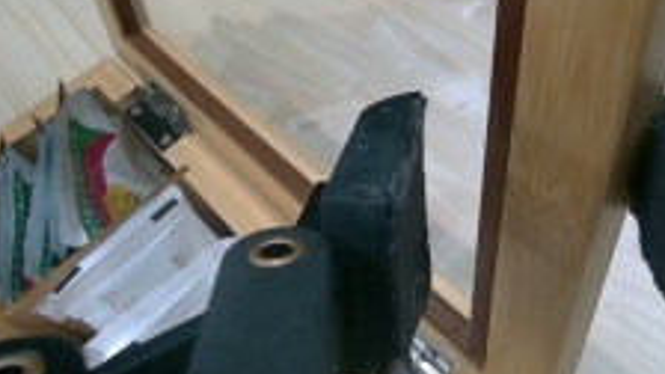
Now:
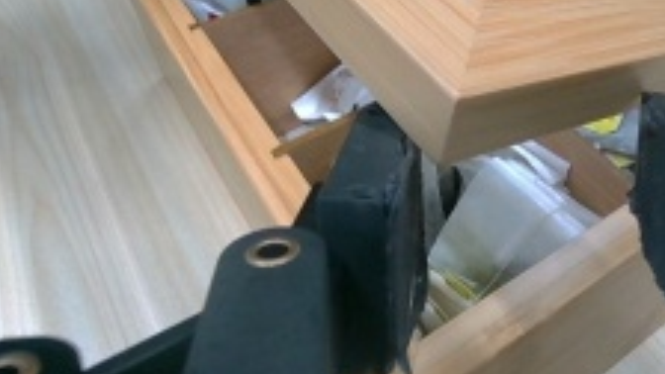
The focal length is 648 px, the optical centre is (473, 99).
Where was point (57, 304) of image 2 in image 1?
out of view
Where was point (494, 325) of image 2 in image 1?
out of view
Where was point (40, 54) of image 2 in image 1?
out of view
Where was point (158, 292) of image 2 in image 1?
out of view
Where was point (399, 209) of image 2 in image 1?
on the gripper
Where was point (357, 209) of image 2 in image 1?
on the gripper
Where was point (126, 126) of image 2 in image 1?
out of view
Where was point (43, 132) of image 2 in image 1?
out of view
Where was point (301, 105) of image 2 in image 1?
out of view
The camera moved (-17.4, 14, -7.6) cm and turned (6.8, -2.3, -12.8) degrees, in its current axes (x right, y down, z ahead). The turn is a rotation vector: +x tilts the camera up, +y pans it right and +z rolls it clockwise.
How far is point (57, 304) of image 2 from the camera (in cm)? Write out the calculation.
Match in image 1: out of view, so can't triangulate
Depth by eye ≈ 22.5 cm
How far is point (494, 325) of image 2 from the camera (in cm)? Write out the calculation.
Match in image 1: out of view, so can't triangulate
Depth by eye ≈ 14.0 cm
